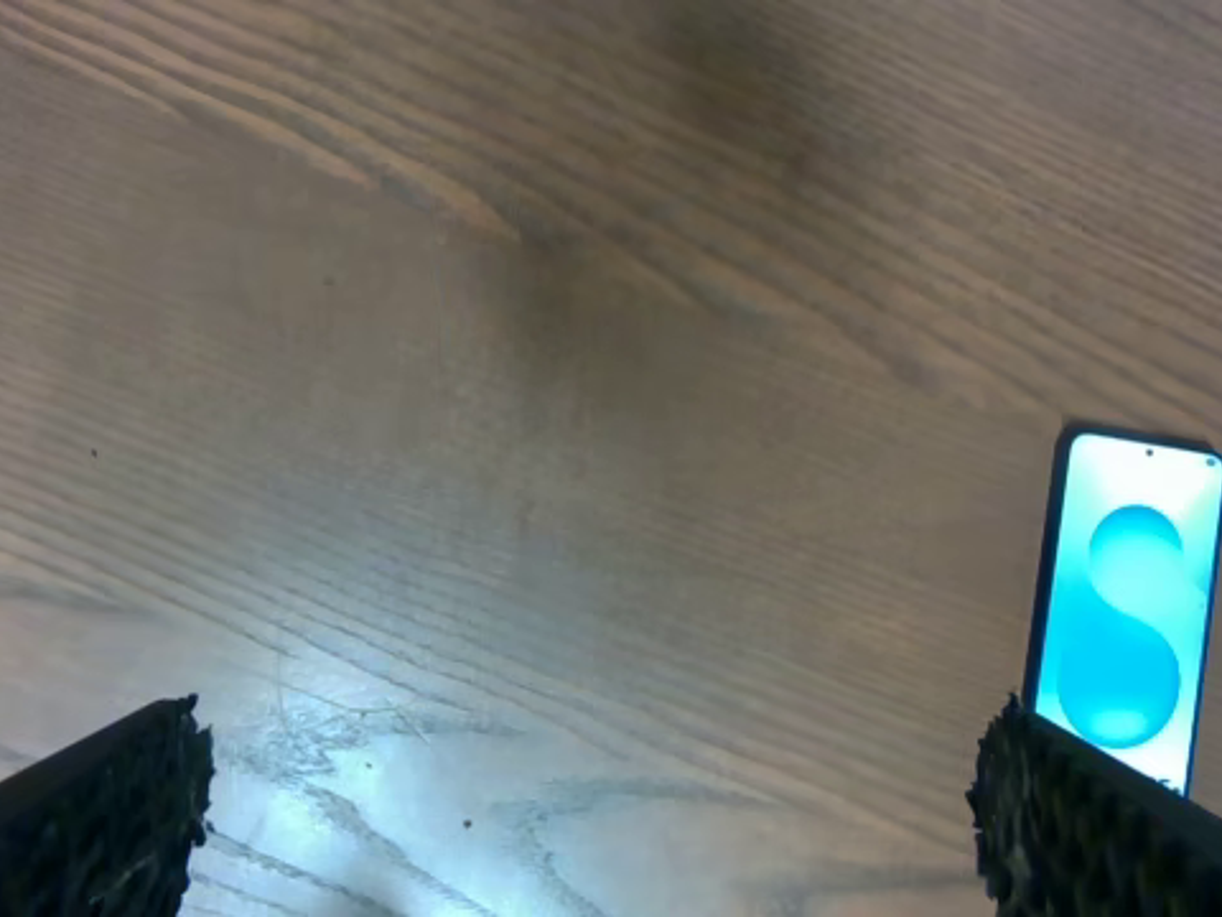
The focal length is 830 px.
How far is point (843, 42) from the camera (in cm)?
34.5
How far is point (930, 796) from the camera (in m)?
0.340
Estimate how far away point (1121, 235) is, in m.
0.357
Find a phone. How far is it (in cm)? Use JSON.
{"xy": [1139, 485], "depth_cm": 34.5}
